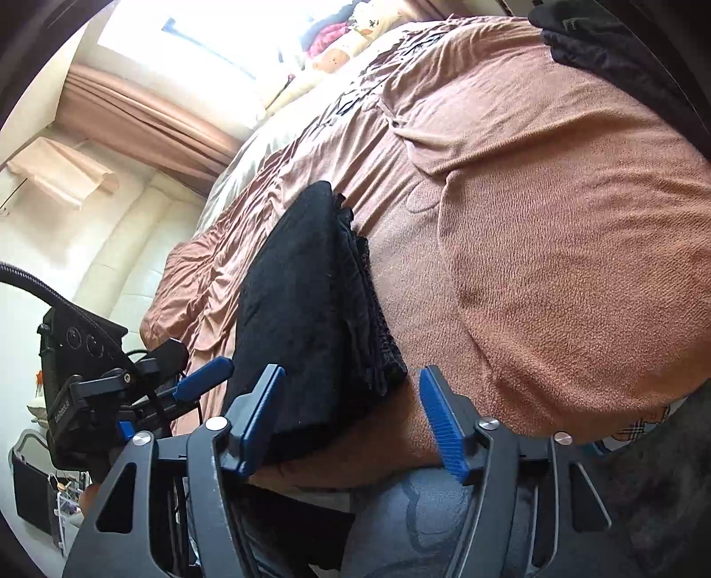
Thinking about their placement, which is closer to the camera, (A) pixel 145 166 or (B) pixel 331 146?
(B) pixel 331 146

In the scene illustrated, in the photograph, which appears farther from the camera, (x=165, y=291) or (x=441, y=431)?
(x=165, y=291)

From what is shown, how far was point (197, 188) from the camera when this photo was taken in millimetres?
1476

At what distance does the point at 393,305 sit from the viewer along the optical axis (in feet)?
0.83

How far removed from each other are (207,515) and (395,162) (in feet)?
1.26

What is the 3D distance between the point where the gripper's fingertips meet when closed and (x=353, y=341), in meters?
0.08

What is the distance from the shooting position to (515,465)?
0.06 meters

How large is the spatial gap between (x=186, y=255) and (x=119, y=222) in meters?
0.69

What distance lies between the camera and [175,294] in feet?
2.98

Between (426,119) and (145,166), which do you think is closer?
(426,119)

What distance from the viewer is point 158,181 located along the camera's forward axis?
54.60 inches

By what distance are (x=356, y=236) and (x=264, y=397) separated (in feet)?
0.83

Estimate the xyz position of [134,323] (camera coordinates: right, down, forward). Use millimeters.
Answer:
(-1018, 91, 1013)

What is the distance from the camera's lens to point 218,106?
49.07 inches

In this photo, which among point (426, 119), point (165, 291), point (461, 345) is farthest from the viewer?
point (165, 291)

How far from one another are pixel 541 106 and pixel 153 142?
6.034 ft

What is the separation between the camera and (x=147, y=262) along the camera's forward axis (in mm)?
1217

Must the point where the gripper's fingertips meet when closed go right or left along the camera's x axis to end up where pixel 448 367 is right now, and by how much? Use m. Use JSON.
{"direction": "right", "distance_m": 0.069}

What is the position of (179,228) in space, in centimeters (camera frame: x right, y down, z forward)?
(-107.1, -46.3, 145.0)

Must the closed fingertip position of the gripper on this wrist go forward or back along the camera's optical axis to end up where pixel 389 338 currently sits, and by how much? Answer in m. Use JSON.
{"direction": "forward", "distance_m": 0.106}

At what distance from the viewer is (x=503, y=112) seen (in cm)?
21.7

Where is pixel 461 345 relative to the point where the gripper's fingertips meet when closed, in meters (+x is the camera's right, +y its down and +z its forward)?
(0.078, -0.006, 0.062)

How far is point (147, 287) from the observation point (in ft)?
3.77

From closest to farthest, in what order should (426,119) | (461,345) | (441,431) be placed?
1. (441,431)
2. (461,345)
3. (426,119)

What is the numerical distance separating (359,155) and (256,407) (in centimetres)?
42.0

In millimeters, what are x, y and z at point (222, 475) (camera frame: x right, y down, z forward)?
(-36, 49, 62)

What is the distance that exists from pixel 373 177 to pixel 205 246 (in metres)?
0.96
